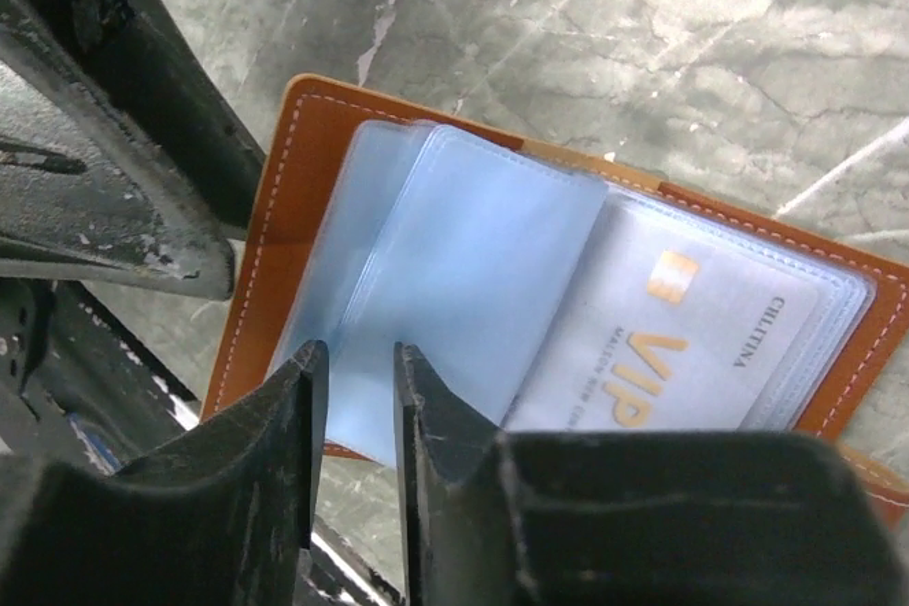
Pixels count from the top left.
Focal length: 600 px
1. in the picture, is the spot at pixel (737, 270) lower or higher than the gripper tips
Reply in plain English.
In the picture, the spot at pixel (737, 270) appears higher than the gripper tips.
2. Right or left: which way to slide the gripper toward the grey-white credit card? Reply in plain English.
It's right for the grey-white credit card.
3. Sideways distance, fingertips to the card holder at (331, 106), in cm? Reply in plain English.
0.7 centimetres to the left.
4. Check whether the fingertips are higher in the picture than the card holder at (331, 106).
No.
